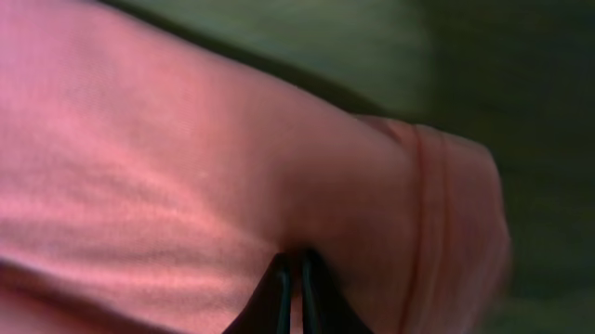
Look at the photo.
[request] In this picture, how far from the camera is the spot at column 188, row 240?
[reply] 10.1 centimeters
[request] From where this photo was taken, how far away is the spot at column 186, row 137?
[reply] 9.6 centimeters
[request] How far is the spot at column 281, row 235 from where the picture was taken?
[reply] 9.9 centimeters
[request] Compute the depth of the spot at column 467, row 209 in camera coordinates.
[reply] 9.4 centimeters
